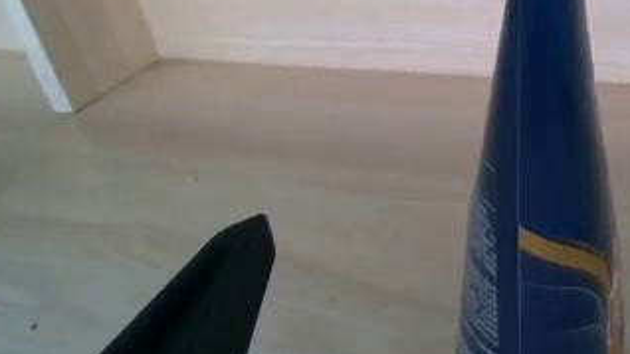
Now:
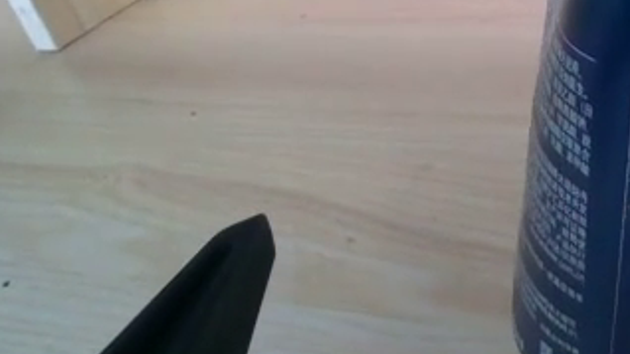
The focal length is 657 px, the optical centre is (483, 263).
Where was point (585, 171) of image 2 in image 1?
[494, 274]
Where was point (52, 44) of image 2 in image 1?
[68, 106]
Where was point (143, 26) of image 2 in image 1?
[152, 93]
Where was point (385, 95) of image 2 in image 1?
[365, 170]
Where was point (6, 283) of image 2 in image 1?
[35, 326]
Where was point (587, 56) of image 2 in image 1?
[493, 204]
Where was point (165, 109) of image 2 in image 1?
[172, 174]
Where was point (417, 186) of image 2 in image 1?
[389, 253]
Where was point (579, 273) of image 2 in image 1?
[495, 340]
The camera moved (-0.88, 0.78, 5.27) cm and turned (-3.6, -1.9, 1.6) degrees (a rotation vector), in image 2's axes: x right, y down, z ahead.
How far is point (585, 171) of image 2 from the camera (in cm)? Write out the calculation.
Match in image 1: (494, 274)
Lens distortion: small
Corrected for the turn = (494, 274) rotated by (3.6, 1.9, -1.6) degrees = (516, 232)
Parallax in x = 516 - 585 = -69 px
Pixels from centre = 516 - 483 = 33 px
Depth = (focal length * move right - pixels from centre * move ahead) / parallax = (657 * (-0.88) - 33 * 5.27) / (-69) = (-578.16 - 173.91) / (-69) = -752.07 / (-69) = 10.9 cm
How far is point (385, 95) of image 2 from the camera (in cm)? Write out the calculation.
Match in image 1: (365, 170)
Lens distortion: small
Corrected for the turn = (365, 170) rotated by (3.6, 1.9, -1.6) degrees = (383, 131)
Parallax in y = 131 - 95 = 36 px
Pixels from centre = 131 - 263 = -132 px
Depth = (focal length * move down - pixels from centre * move ahead) / parallax = (657 * 0.78 - (-132) * 5.27) / 36 = (512.46 - (-695.64)) / 36 = 1208.1 / 36 = 33.6 cm
